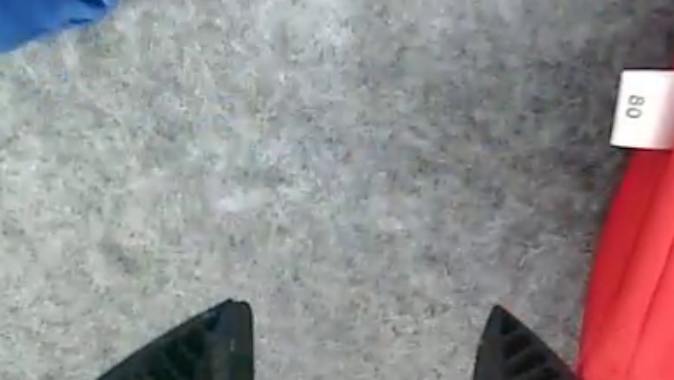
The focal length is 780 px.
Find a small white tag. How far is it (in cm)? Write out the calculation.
Position in the image: (654, 106)
Endpoints: (653, 149), (661, 70)
Size in pixels = √((661 - 653)² + (149 - 70)²) = 79 px
Actual size ≈ 1.5 cm
Depth = focal length · actual size / size in pixels = 780 · 1.5 / 79 = 14.8 cm
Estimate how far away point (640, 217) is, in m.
0.153
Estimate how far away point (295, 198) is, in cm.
17.3
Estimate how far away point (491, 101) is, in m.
0.167
